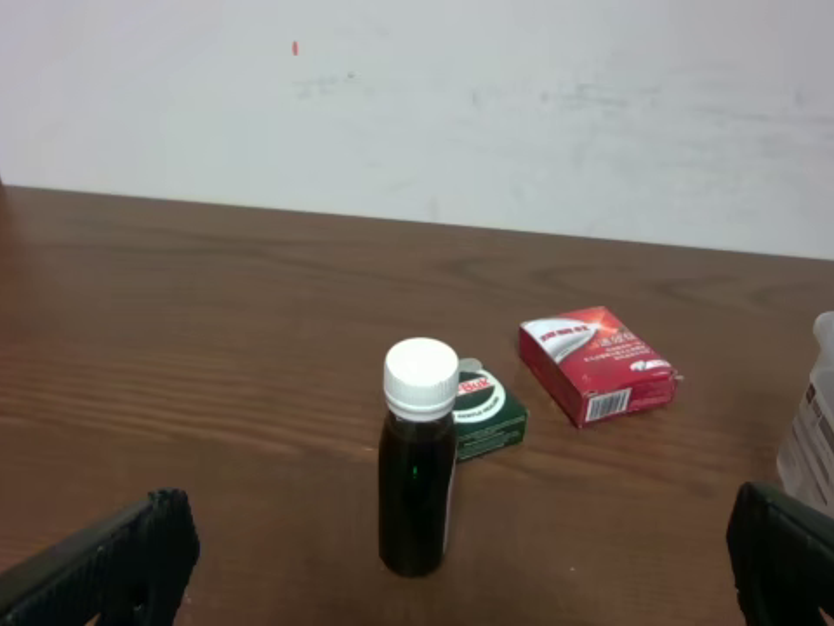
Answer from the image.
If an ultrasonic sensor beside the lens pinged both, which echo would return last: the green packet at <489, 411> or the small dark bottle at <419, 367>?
The green packet.

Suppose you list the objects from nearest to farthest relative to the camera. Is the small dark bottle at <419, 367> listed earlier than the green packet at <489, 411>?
Yes.

